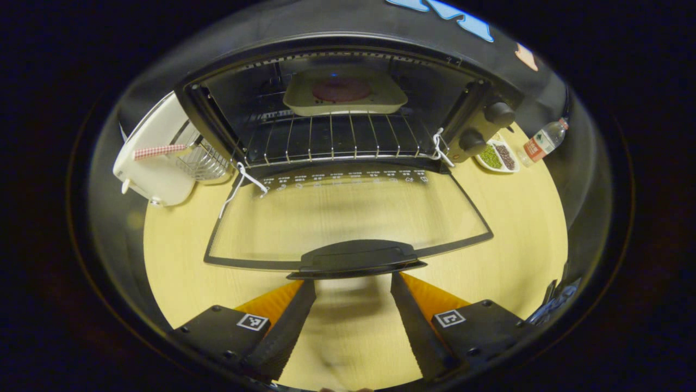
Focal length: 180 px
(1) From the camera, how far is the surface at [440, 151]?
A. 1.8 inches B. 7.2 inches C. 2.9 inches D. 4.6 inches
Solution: B. 7.2 inches
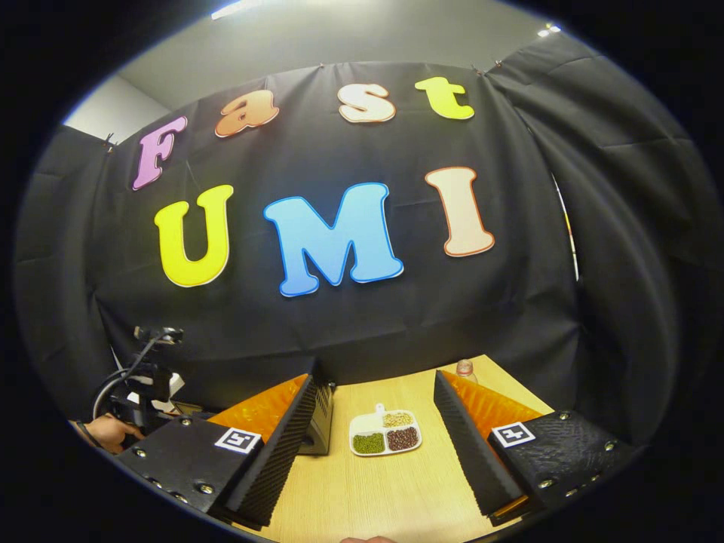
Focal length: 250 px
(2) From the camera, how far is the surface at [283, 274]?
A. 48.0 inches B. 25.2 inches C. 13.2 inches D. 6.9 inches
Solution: B. 25.2 inches
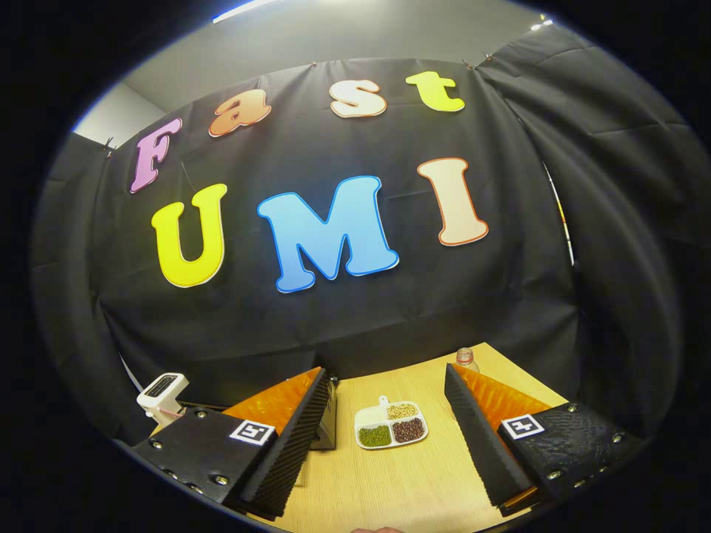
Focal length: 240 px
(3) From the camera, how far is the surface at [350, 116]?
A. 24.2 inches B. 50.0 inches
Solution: A. 24.2 inches
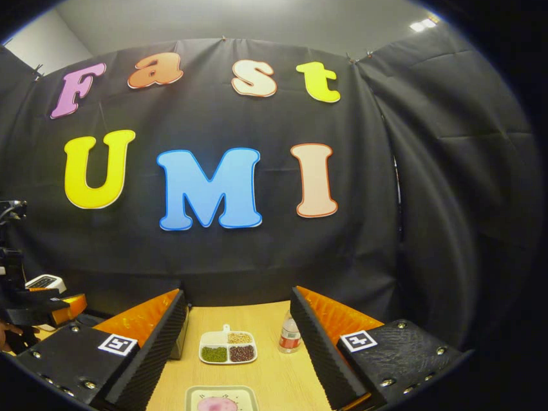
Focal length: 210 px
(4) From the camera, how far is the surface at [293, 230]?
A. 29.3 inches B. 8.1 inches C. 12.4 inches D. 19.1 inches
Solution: A. 29.3 inches
